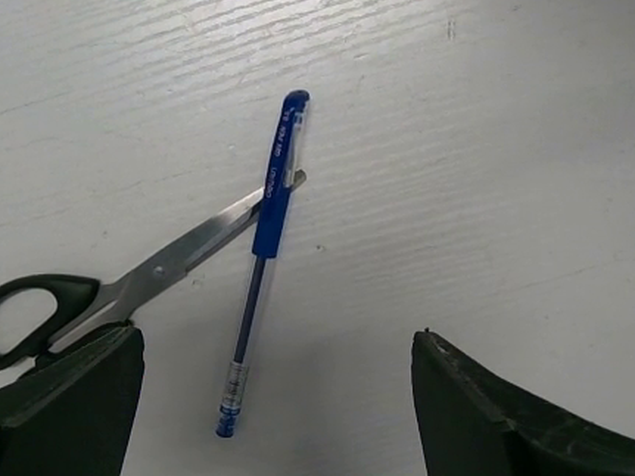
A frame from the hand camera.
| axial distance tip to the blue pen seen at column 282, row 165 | 9.7 cm |
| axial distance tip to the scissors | 6.3 cm |
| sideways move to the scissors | 8.1 cm left |
